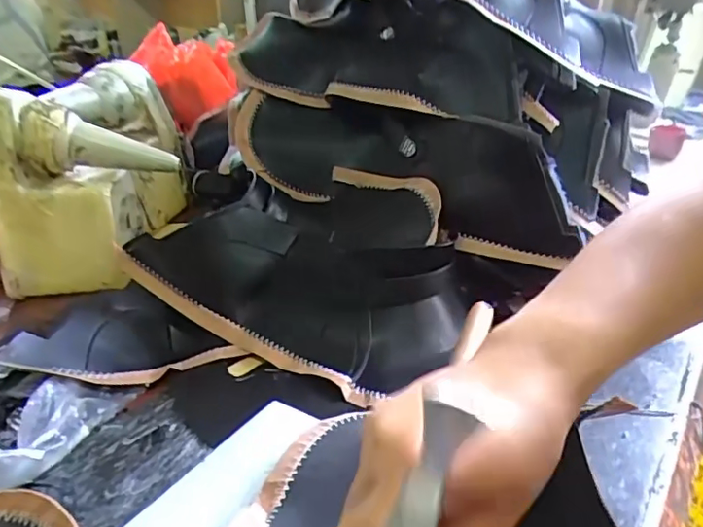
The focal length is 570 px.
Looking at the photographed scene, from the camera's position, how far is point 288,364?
0.491 m

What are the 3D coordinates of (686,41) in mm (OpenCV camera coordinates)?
(740, -490, 1232)

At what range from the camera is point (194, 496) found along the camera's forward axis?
337mm

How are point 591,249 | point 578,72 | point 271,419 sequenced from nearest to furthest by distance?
point 591,249
point 271,419
point 578,72

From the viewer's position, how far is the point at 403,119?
591 mm

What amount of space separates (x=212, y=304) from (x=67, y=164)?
222 millimetres

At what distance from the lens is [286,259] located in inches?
20.62

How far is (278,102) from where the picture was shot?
0.675 metres

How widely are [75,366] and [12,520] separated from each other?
179 mm

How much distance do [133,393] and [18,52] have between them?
251.0cm

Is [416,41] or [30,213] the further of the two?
[416,41]

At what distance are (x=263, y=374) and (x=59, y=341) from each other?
17.3 cm

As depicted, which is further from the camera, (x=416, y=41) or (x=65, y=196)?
(x=416, y=41)

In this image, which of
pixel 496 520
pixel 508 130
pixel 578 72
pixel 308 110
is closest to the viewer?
pixel 496 520

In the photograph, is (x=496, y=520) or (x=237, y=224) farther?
(x=237, y=224)

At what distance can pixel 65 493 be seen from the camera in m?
0.380

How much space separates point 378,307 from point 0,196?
388mm

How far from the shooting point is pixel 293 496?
330 mm

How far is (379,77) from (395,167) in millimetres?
132

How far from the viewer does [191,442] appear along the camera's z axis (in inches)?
16.53

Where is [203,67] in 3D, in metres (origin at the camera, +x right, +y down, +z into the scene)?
(-0.277, -0.368, 1.076)

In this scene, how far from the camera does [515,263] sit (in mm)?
557

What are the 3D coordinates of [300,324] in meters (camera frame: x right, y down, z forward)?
(-0.044, 0.054, 0.503)
